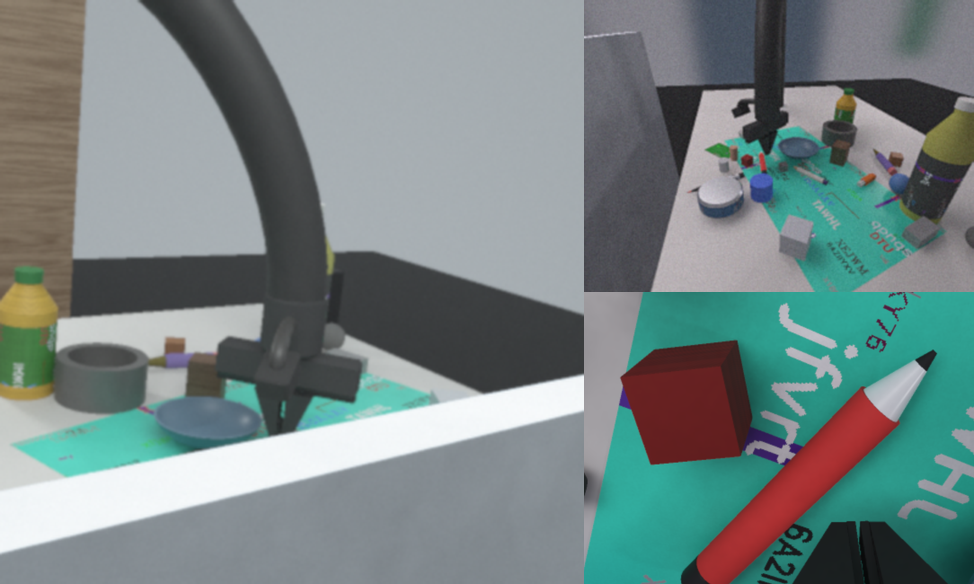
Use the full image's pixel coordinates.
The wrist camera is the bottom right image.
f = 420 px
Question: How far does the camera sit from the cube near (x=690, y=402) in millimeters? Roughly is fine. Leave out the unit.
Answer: 95

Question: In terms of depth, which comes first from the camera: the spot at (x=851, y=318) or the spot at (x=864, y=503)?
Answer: spot at (x=851, y=318)

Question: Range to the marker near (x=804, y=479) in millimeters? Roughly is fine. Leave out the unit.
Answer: 112

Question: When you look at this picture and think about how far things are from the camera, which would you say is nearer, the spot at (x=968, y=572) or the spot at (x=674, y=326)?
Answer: spot at (x=674, y=326)

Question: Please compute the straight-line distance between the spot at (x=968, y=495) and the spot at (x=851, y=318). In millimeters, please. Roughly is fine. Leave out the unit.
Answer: 66

